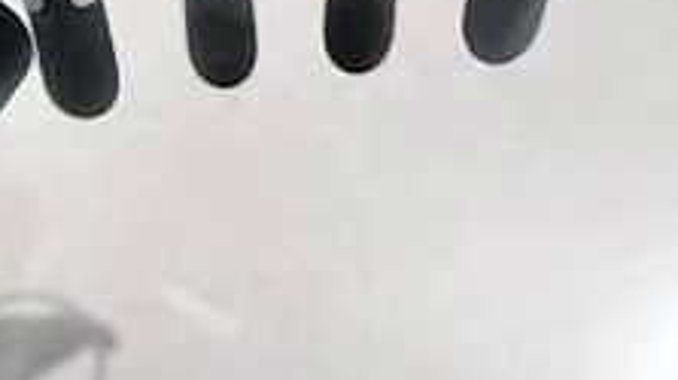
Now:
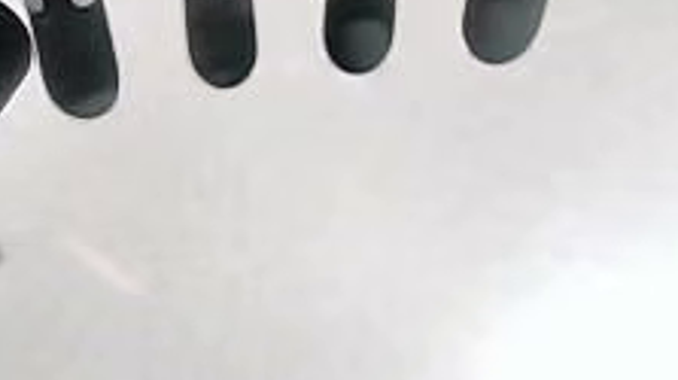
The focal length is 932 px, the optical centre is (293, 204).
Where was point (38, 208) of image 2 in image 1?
[152, 271]
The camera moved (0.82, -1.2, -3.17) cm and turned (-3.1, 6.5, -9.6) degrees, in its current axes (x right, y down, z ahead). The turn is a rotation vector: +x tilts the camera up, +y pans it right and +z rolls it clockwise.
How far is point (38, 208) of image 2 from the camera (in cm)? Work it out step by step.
Match in image 1: (152, 271)
Lens distortion: small
With the camera's turn undone = (152, 271) rotated by (3.1, -6.5, 9.6) degrees = (37, 188)
Shift in y = 188 - 208 = -20 px
Pixels from centre = 188 - 204 = -16 px
Depth = (focal length × move down - pixels from centre × move ahead) / shift = (932 × (-1.2) - (-16) × (-3.17)) / (-20) = (-1118.4 - 50.72) / (-20) = -1169.12 / (-20) = 58.5 cm
